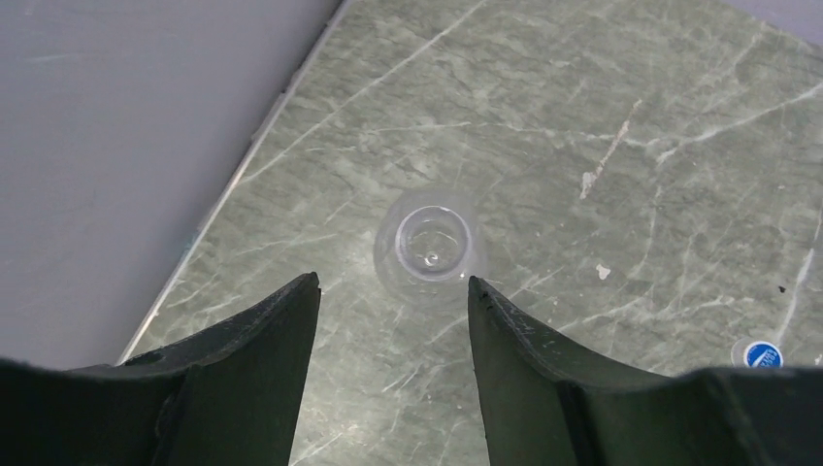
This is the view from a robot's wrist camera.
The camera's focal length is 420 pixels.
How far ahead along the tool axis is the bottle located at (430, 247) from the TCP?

5.7 inches

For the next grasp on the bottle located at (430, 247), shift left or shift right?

right

